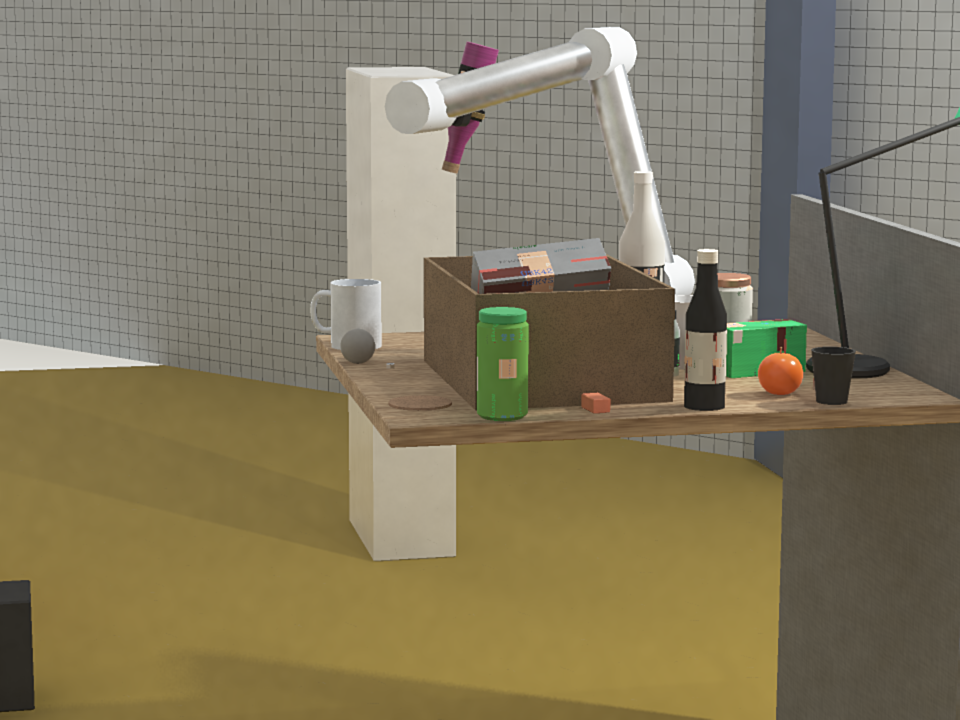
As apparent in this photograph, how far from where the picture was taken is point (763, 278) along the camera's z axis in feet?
20.297

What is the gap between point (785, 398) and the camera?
325.9cm

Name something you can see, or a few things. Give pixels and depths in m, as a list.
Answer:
- box (542,268): 3.281 m
- mug (351,309): 3.629 m

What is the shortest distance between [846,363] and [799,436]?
752 millimetres

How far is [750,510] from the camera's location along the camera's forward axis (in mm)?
5747

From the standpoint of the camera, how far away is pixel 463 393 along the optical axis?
3248 mm

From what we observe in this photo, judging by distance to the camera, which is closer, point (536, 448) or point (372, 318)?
point (372, 318)

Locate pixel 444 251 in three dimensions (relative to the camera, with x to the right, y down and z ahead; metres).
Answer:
(-0.084, -0.256, 5.148)

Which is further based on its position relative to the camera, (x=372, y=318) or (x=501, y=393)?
(x=372, y=318)

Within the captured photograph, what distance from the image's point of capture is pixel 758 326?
11.263 feet

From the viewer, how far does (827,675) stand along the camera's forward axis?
3.840 meters

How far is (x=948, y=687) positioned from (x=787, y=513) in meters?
0.731

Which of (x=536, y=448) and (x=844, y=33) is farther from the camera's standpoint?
(x=536, y=448)

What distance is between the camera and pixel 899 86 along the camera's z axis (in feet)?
19.283

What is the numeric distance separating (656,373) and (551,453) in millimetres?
3189

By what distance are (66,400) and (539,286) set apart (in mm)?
4121

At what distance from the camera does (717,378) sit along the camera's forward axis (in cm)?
316.3

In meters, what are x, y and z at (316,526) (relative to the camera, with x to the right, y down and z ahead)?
(-0.418, 0.426, 5.575)
